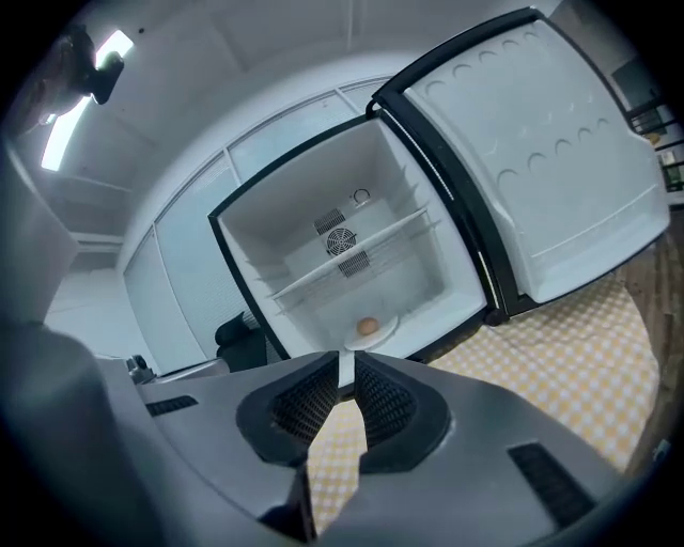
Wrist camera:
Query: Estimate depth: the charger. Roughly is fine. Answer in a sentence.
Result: This image doesn't seem to have a charger in it.
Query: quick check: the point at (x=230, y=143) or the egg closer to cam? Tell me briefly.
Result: The egg, by the look of it.
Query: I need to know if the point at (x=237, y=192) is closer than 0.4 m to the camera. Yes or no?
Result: Yes.
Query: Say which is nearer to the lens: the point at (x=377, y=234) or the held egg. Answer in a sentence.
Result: I can't tell, because I don't see any held egg.
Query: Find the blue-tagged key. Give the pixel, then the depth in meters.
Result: I can't see the blue-tagged key here.
